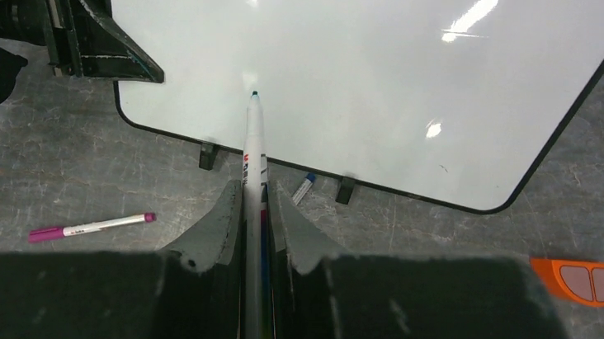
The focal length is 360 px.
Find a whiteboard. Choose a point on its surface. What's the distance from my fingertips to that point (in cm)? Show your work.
Where the fingertips would meet: at (257, 187), depth ≈ 14.9 cm
Whiteboard: at (418, 54), depth ≈ 29.3 cm
Ahead = object depth - fingertip depth = 29.3 - 14.9 = 14.4 cm
Right of the fingertips ≈ 13.2 cm
Down from the fingertips ≈ -9.3 cm
Total distance = √(ahead² + right² + down²) = √(14.4² + 13.2² + (-9.3)²) = 21.6 cm
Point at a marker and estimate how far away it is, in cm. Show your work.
Pixel: (57, 232)
Edges: (29, 237), (155, 215)
Size in the image = √((155 - 29)² + (237 - 215)²) = 128 px
Real size ≈ 14.2 cm
Depth = focal length · real size / size in the image = 360 · 14.2 / 128 = 39.9 cm
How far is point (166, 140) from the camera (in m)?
0.42
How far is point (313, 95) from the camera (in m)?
0.33
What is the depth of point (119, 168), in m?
0.41
